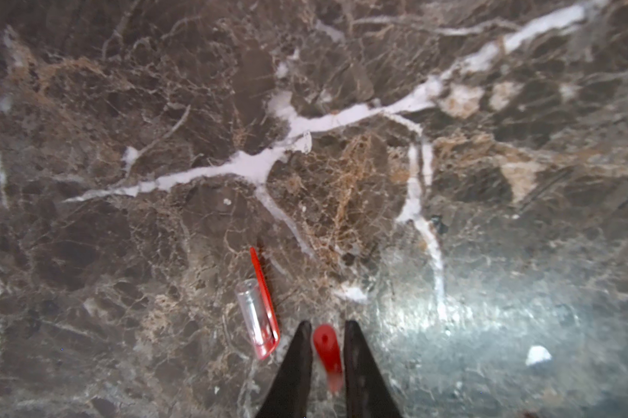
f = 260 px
Before approaching the blurred red cap at (327, 346), the arm must first move 0.001 metres left and 0.031 metres down.
Projected onto the approach axis, the distance from the fingertips to the blurred red cap at (327, 346) comes to 0.015 metres.
